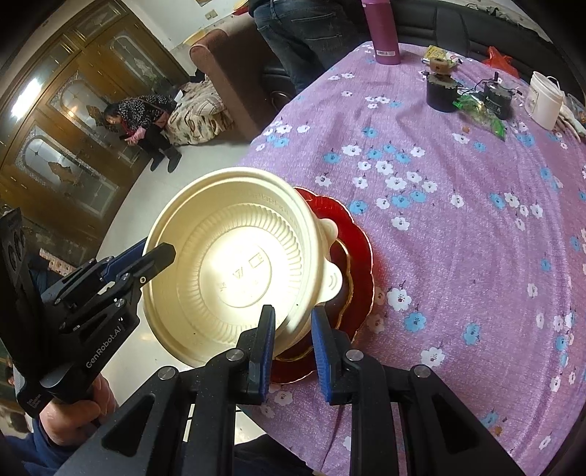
Prompt: Range to the spot at 139,103?
1: 14 ft 2: 8 ft 3: 3 ft 4: 5 ft
Response: 4

Prompt: In the actual world, the spot at 337,115 is how far from the spot at 139,103?
1: 14 ft 2: 4 ft 3: 26 ft 4: 7 ft
Response: 4

Prompt: Find the distance between the spot at 236,142 and the camera.
1: 6 ft 2: 3 ft
Response: 1

Prompt: The spot at 227,148 is how far from the camera?
1: 18 ft 2: 32 ft 3: 10 ft 4: 6 ft
Response: 4

